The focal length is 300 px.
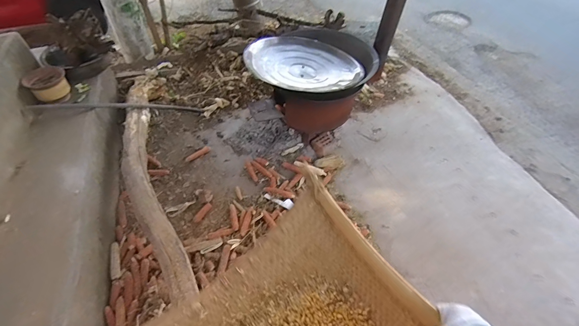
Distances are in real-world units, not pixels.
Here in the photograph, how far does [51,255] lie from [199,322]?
2.620 ft

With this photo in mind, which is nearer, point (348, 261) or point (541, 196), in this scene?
point (348, 261)

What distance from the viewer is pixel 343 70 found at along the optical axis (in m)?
1.73

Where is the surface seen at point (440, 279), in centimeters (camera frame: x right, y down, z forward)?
(65.2, 50.4, 131.4)

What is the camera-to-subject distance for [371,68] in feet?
5.35

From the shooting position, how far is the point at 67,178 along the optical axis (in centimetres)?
128.6

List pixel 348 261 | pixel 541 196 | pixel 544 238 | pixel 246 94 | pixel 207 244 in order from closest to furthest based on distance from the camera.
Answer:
1. pixel 348 261
2. pixel 207 244
3. pixel 544 238
4. pixel 541 196
5. pixel 246 94

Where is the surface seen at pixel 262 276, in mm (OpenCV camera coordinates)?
(-57, 236, 632)

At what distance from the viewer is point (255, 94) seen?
2221mm

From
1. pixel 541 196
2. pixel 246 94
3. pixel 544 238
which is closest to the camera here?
pixel 544 238

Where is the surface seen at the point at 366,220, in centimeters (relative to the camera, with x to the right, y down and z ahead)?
(40.0, 29.6, 157.1)

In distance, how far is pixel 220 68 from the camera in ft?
7.66

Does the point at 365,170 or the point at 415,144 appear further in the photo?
the point at 415,144

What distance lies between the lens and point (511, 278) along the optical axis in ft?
4.42

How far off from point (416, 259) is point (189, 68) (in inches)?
78.28

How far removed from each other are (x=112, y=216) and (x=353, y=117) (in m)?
1.55

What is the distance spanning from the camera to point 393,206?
1.62 metres

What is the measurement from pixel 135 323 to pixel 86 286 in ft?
0.74

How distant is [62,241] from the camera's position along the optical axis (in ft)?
3.56

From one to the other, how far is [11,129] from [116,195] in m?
0.55

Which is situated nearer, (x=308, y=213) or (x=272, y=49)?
(x=308, y=213)

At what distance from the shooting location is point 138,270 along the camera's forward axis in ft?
4.19

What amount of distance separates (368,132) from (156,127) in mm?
1383
